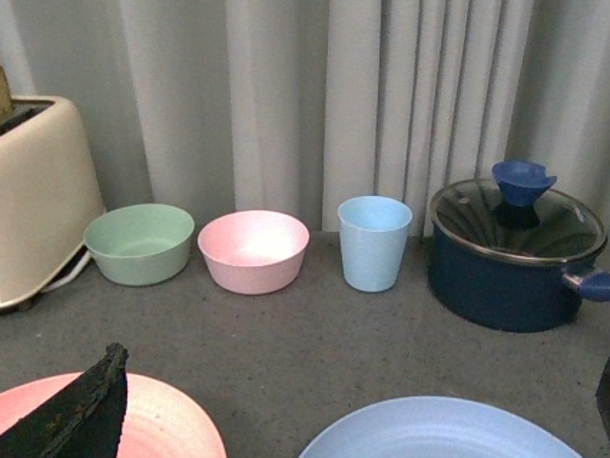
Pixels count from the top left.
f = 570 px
- Figure out whether pixel (x=126, y=62) or pixel (x=567, y=408) is nearer the camera.
Options: pixel (x=126, y=62) | pixel (x=567, y=408)
- pixel (x=567, y=408)
- how much further back is pixel (x=205, y=324) compared to pixel (x=136, y=381)
Options: 12.0 centimeters | 6.9 centimeters
- 12.0 centimeters
- How distant is pixel (x=23, y=285) from pixel (x=205, y=324)?
Options: 27.0 centimeters | 11.7 centimeters | 17.8 centimeters
- 17.8 centimeters
- Do you think pixel (x=138, y=372) or pixel (x=30, y=37) is closer to the camera?
Options: pixel (x=30, y=37) | pixel (x=138, y=372)
- pixel (x=138, y=372)
- What's the distance to pixel (x=23, y=285) from the camera position?
Options: 54.5 centimeters | 35.0 centimeters
- 54.5 centimeters
